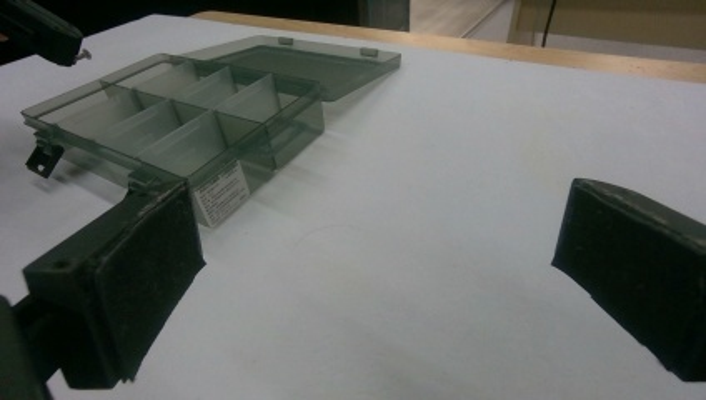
[request] From this vantage point, how far off is the spot at pixel (x=52, y=309)? Use millimeters. Answer in a sentence.
[reply] I'd estimate 55 mm.
[request] Looking at this photo, is the spot at pixel (x=515, y=104) or the spot at pixel (x=302, y=62) farther from where the picture was taken? Tell me briefly.
[reply] The spot at pixel (x=302, y=62), I'd say.
[request] Which of the spot at pixel (x=495, y=235) and the spot at pixel (x=397, y=20) is the camera farther from? Answer in a sentence.
[reply] The spot at pixel (x=397, y=20) is deeper.
[request] how far away is the spot at pixel (x=680, y=169) from the spot at pixel (x=515, y=104)
Use millimeters. Tell me briefly.
[reply] Around 122 mm, point to point.
